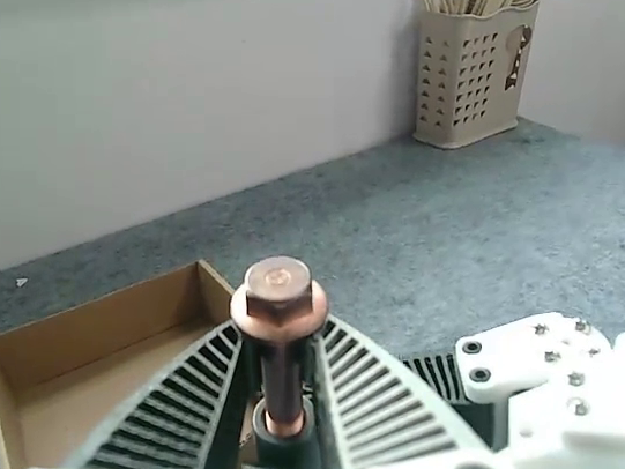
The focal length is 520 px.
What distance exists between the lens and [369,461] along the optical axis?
0.261 ft

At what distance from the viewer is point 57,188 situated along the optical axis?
1.680 feet

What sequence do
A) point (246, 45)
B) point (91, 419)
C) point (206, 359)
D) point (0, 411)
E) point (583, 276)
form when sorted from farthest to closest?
point (246, 45) → point (583, 276) → point (91, 419) → point (0, 411) → point (206, 359)

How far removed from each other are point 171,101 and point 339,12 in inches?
8.64

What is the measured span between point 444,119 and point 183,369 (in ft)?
2.144

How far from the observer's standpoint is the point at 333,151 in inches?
27.15

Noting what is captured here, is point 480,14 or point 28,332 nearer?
point 28,332

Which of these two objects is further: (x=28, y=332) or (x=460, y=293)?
(x=460, y=293)

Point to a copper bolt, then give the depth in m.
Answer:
[277, 303], 0.106 m

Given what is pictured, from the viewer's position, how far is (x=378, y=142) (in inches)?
28.69

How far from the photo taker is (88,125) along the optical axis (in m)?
0.502

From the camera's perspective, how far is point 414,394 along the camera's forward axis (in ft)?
0.301

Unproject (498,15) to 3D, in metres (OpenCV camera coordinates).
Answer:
(0.222, -0.262, 0.639)

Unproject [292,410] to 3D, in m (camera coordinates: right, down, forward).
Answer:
(-0.005, 0.047, 0.137)

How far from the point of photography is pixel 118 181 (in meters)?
0.544

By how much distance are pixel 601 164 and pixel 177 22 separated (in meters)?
0.527

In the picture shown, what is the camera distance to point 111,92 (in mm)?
501

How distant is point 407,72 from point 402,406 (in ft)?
2.184
